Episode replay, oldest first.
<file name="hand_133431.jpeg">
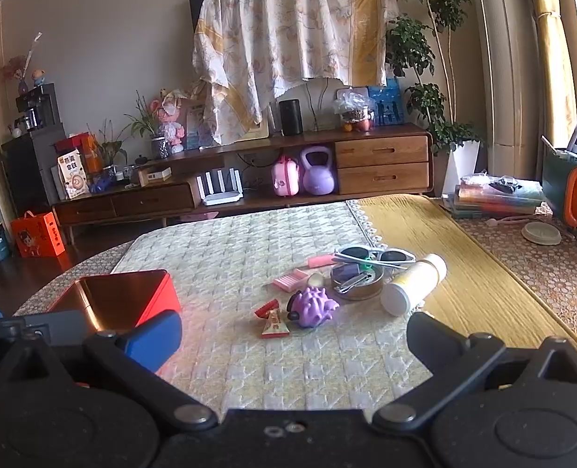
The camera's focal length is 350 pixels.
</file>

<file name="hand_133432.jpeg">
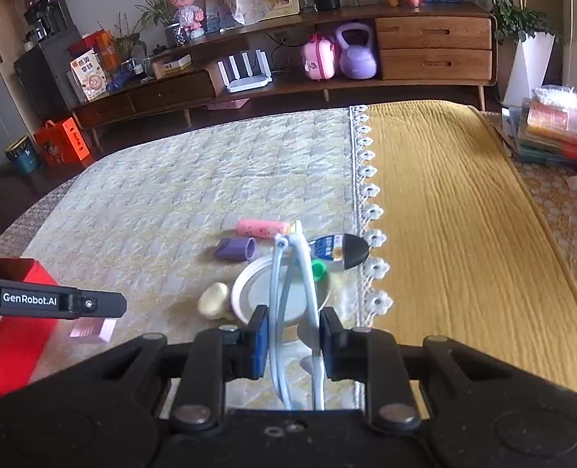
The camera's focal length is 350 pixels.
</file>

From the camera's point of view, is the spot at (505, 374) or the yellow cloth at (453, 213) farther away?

yellow cloth at (453, 213)

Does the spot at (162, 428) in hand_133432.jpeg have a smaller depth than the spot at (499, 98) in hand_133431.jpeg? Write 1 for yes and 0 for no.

1

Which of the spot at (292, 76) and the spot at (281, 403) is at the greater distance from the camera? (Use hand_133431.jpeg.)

spot at (292, 76)

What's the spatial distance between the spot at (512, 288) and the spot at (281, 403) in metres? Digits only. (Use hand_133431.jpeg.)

0.35

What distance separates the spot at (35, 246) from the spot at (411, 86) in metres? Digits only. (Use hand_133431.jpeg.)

2.76

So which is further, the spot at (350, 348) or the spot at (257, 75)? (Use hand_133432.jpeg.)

spot at (257, 75)

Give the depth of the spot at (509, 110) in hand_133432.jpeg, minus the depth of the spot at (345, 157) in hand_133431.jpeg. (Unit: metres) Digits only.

-1.36

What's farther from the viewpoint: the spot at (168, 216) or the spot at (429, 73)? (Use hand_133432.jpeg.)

spot at (429, 73)

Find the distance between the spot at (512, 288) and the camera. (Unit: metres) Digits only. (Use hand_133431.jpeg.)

0.41

